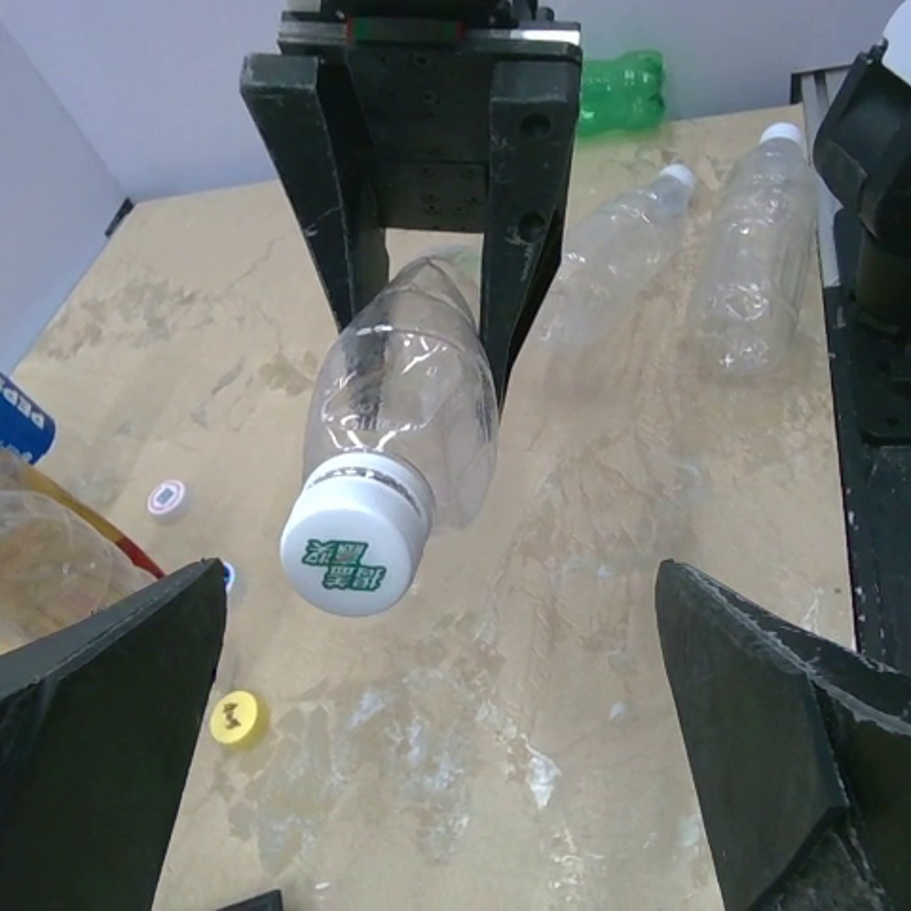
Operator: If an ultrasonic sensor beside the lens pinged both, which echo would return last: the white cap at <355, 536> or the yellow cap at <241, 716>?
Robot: The yellow cap.
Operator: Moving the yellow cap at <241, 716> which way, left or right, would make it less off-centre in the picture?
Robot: Right.
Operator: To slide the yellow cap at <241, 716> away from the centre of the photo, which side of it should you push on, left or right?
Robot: Right.
